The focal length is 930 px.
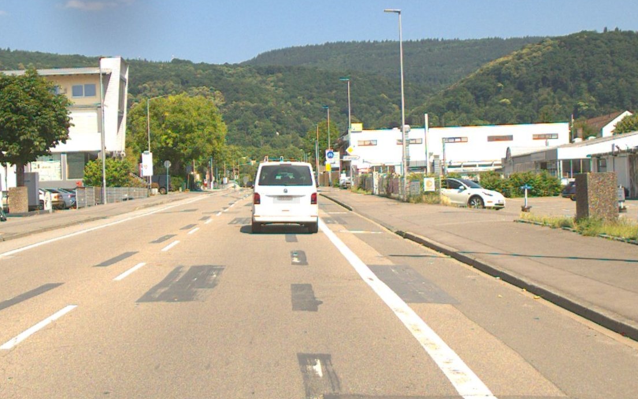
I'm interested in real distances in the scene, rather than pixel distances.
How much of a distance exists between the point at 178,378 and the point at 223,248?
13472 millimetres

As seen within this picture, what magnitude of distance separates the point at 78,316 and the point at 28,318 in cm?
57

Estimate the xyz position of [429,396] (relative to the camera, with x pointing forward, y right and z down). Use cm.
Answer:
(676, 79, 135)

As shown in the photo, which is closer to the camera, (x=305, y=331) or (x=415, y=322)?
(x=305, y=331)

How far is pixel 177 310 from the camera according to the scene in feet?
35.9

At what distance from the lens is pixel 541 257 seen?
16174 millimetres

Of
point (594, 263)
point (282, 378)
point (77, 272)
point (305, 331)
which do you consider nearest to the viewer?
point (282, 378)

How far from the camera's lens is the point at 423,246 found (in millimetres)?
21858

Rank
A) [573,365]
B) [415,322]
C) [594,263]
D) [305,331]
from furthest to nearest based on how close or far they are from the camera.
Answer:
[594,263]
[415,322]
[305,331]
[573,365]

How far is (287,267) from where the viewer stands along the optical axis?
16377mm

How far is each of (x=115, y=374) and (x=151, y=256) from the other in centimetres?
1189

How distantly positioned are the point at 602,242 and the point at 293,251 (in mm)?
6173

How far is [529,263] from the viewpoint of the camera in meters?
15.3

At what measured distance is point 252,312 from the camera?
423 inches

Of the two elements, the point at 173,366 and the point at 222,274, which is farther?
the point at 222,274

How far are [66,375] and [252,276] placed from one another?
24.5 feet

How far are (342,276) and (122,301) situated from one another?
4.46m

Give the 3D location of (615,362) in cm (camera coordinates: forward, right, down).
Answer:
(798, 247, 130)

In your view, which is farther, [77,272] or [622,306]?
[77,272]

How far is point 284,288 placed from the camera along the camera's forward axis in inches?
531

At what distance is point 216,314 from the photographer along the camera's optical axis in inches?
422

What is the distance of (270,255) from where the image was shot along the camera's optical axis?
1899cm

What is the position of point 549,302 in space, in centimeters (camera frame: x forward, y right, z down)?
(1179, 285, 121)
